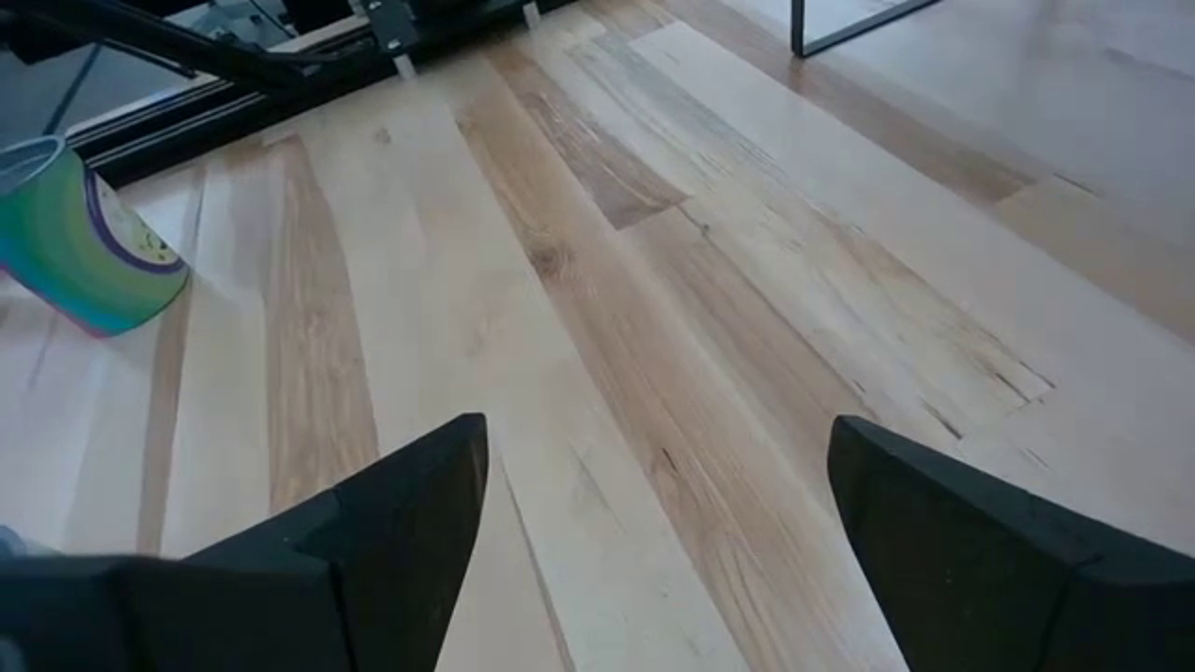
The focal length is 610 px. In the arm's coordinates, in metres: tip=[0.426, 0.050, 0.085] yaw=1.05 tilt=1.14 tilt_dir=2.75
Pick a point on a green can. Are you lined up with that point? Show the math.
Green can: at (84, 252)
Spot straight below the gripper: (731, 616)
Offset right in the image ~ -0.289 m
Offset up in the image ~ 0.174 m
Image right, in the arm's axes = (cos(yaw), sin(yaw)) = (cos(1.05), sin(1.05)) = (0.498, 0.867)
Image up, in the arm's axes = (-sin(yaw), cos(yaw)) = (-0.867, 0.498)
Move = offset right * image right + offset up * image up = -0.289 * (0.498, 0.867) + 0.174 * (-0.867, 0.498) = (-0.295, -0.164) m
Goal = tip + move = (0.426, 0.050) + (-0.295, -0.164) = (0.131, -0.114) m
Distance to move = sqrt((-0.295)**2 + (-0.164)**2) = 0.338 m
Lined up (within 0.02 m)? 0.338 >= 0.02, so no
